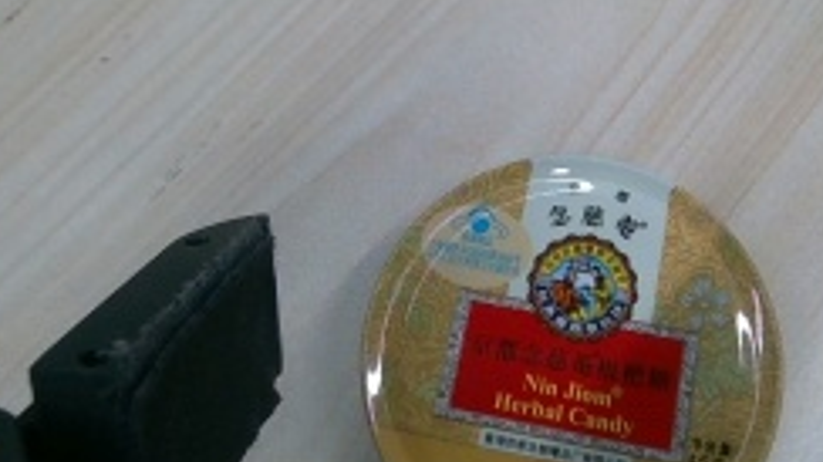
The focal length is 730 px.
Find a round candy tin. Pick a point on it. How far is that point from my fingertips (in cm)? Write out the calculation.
Where the fingertips would meet: at (569, 251), depth ~ 11.2 cm
Round candy tin: at (575, 335), depth ~ 12.2 cm
Ahead = object depth - fingertip depth = 12.2 - 11.2 = 1.0 cm
Right of the fingertips ~ 0.2 cm
Down from the fingertips ~ 1.5 cm
Total distance = sqrt(ahead**2 + right**2 + down**2) = sqrt(1.0**2 + 0.2**2 + 1.5**2) = 1.8 cm
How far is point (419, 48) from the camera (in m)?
0.164
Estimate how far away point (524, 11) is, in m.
0.166
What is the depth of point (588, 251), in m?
0.126
